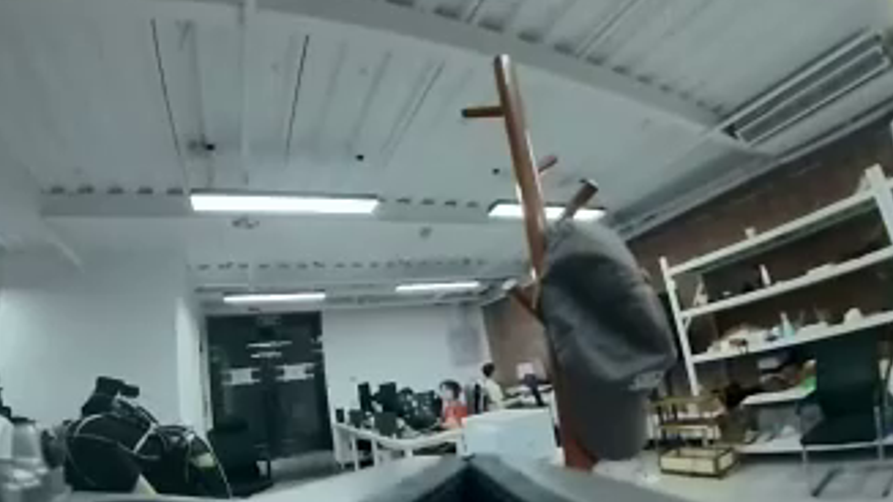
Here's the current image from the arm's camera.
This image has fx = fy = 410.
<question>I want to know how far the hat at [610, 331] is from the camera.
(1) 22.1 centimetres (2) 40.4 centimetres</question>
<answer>2</answer>
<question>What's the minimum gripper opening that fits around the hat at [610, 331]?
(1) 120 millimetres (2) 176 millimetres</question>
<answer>1</answer>
